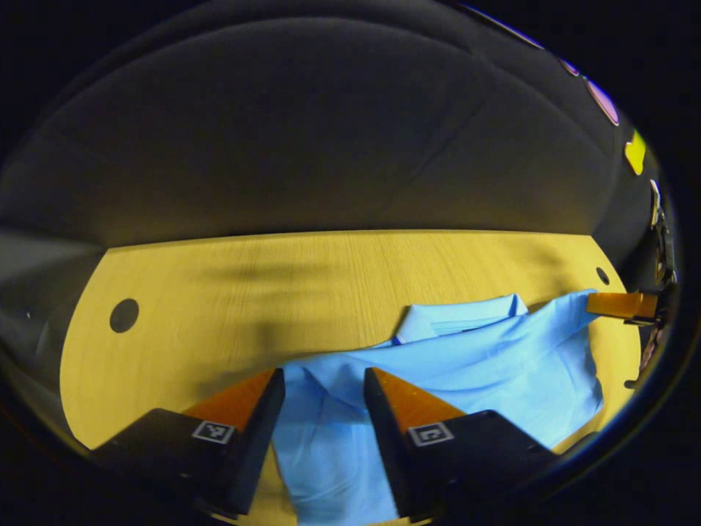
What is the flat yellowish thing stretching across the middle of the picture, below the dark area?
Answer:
It is a wooden tabletop.
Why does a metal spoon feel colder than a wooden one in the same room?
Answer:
Metal conducts heat away from your hand faster than wood does.
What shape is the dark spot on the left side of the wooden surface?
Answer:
Round, like a circle
Distance of the spot at pixel column 453, row 150 from camera < 0.3 m? Answer yes or no.
Answer:
Yes
Tell me the distance from the camera to the spot at pixel column 514, row 189. Answer in a sentence.
Answer:
The depth of the spot at pixel column 514, row 189 is 0.236 m.
Which is the closer of the two, the spot at pixel column 476, row 234 or the table at column 190, row 307? Answer in a sentence.
Answer:
In this photo, of the spot at pixel column 476, row 234 and the table at column 190, row 307, the one closer to the camera is the table at column 190, row 307.
The spot at pixel column 172, row 367 — depth? Answer in a sentence.
Answer:
The distance from the camera to the spot at pixel column 172, row 367 comes out to 0.162 m.
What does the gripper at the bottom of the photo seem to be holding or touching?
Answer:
A light blue cloth
